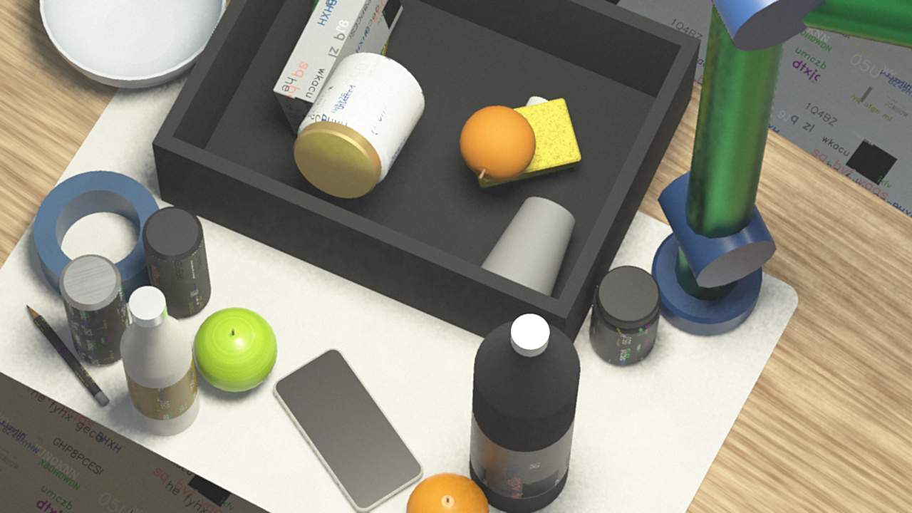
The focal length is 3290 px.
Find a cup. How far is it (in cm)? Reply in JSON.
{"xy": [534, 245], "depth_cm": 292.0}
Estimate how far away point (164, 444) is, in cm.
291.3
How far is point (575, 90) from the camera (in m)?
3.058
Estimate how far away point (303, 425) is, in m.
2.913
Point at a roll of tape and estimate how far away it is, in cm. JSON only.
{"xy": [84, 203], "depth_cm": 297.8}
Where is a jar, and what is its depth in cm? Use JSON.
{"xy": [625, 315], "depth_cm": 286.2}
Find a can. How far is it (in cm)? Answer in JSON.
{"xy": [95, 308], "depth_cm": 282.3}
